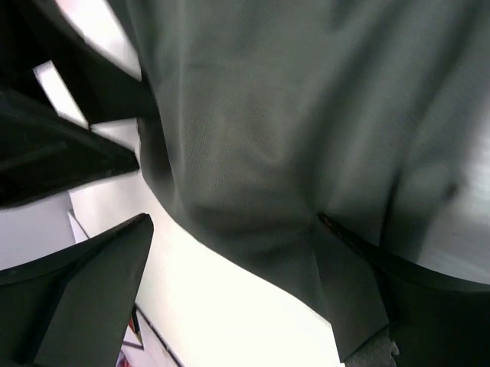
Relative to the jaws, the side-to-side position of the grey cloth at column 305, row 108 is 3.2 cm right.
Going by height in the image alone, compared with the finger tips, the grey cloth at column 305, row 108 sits higher.
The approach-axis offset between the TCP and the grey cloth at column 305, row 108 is 2.7 cm.
